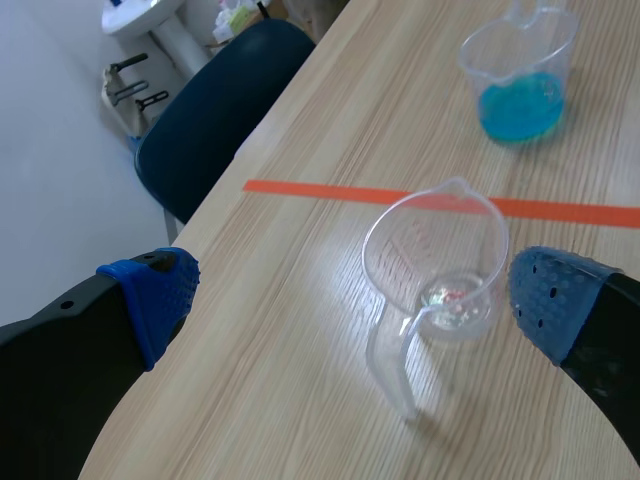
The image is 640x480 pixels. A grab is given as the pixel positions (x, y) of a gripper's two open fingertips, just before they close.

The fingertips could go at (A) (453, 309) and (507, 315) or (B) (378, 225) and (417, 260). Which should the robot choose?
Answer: B

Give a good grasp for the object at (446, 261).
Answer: [[462, 294], [498, 331]]

